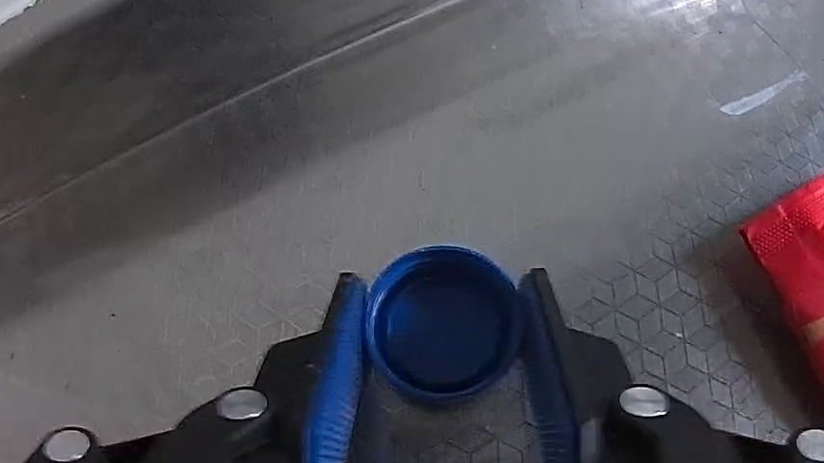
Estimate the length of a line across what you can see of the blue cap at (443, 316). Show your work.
True span ≈ 2.9 cm
Opposite edges: (436, 245), (452, 402)
Span in pixels = √((452 - 436)² + (402 - 245)²) = 158 px
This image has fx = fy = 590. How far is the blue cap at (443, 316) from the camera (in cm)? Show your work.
Depth = focal length × true span / span in pixels = 590 × 2.9 / 158 = 10.8 cm
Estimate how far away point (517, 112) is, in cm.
15.5
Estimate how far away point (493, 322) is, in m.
0.106
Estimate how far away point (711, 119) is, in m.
0.152
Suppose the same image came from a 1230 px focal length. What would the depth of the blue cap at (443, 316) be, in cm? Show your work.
Depth = focal length × true span / span in pixels = 1230 × 2.9 / 158 = 22.6 cm
